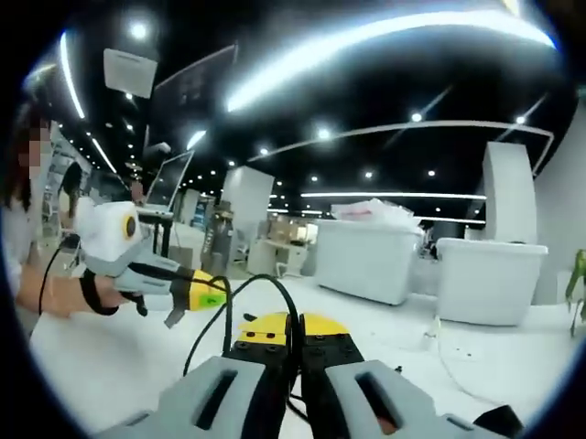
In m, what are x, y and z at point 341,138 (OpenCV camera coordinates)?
(0.782, -1.583, 3.455)

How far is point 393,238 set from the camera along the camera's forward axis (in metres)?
0.581

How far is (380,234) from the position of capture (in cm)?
61.1

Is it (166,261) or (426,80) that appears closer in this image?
(166,261)

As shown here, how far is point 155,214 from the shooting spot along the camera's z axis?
50.5 centimetres

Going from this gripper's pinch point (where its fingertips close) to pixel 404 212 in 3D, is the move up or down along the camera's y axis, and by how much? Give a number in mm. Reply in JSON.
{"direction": "up", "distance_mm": 85}

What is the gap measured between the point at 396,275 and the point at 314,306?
0.956 ft

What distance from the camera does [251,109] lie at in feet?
9.776

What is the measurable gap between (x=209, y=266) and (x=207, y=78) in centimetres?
71.2

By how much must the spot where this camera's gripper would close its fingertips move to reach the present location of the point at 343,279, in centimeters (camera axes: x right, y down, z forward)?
(15.0, 17.1, 57.6)

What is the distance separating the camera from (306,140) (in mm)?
3612

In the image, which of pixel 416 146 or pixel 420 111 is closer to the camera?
pixel 420 111

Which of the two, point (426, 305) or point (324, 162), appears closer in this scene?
point (426, 305)

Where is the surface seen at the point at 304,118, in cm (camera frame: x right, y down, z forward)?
(5.0, -177.5, 304.0)

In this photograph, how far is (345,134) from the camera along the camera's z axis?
304.5 centimetres

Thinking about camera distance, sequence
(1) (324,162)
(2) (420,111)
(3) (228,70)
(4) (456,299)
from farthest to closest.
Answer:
(1) (324,162)
(2) (420,111)
(3) (228,70)
(4) (456,299)

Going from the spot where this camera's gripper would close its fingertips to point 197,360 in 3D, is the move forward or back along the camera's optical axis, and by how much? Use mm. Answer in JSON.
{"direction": "forward", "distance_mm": 48}

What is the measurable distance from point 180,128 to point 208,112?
0.597 ft

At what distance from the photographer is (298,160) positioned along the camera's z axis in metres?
4.703

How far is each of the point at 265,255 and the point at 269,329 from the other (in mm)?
3844

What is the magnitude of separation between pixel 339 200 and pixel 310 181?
948 millimetres

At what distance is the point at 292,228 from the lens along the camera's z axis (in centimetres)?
459.8

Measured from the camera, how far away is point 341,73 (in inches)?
75.76

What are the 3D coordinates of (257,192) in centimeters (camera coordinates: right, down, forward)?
(-120.3, -76.3, 519.2)

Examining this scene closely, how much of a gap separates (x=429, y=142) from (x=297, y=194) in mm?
3727

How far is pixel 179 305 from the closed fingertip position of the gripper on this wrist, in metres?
0.144

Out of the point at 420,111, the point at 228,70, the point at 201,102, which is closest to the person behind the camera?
the point at 228,70
